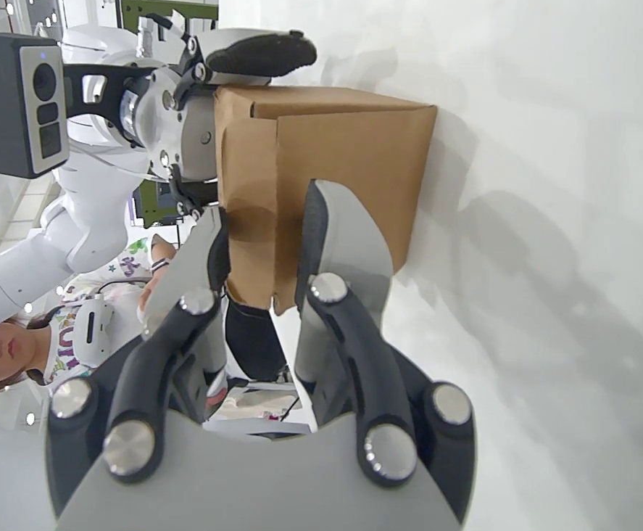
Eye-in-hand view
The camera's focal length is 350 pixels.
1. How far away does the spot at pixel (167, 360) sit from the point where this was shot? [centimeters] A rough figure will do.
The depth is 7 cm.
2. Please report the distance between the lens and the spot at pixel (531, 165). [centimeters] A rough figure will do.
I'd estimate 11 cm.
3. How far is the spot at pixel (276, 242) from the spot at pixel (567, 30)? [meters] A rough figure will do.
roughly 0.11 m
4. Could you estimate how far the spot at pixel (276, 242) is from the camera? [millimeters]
It's 127 mm away.
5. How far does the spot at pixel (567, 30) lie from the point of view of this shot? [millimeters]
Roughly 92 mm.
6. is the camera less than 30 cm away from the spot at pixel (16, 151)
Yep.
